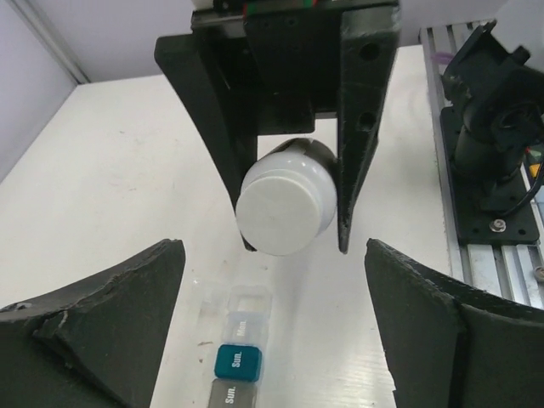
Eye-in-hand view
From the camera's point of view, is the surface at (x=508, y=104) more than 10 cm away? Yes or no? yes
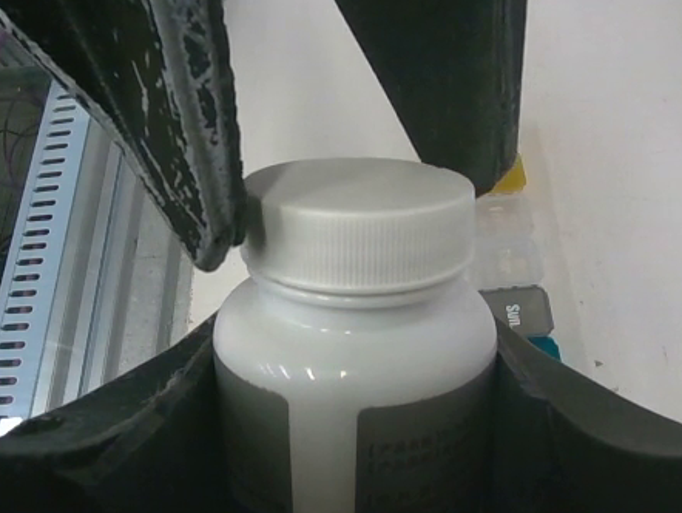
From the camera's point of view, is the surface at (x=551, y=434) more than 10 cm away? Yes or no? no
